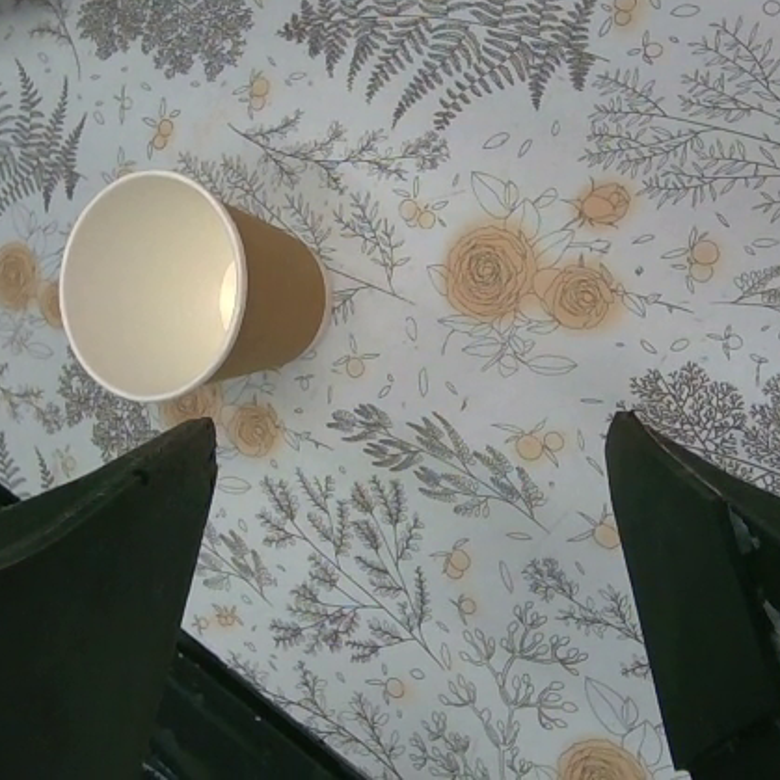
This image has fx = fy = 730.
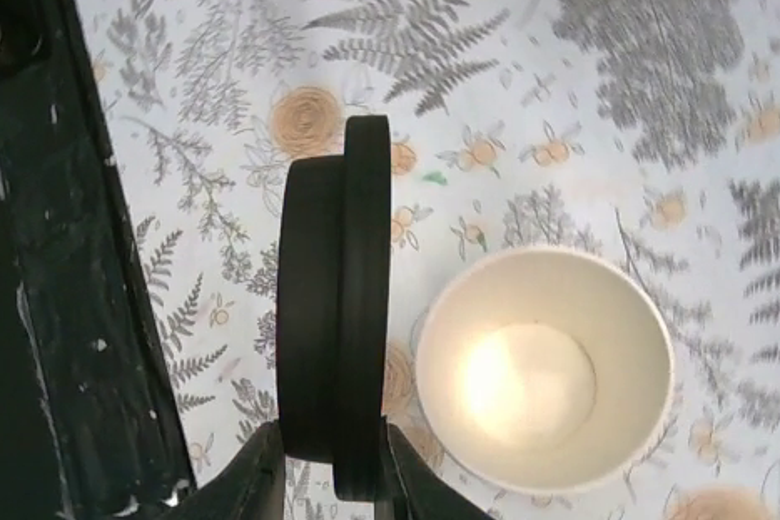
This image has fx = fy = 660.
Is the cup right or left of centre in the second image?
Right.
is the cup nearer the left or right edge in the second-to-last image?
Left.
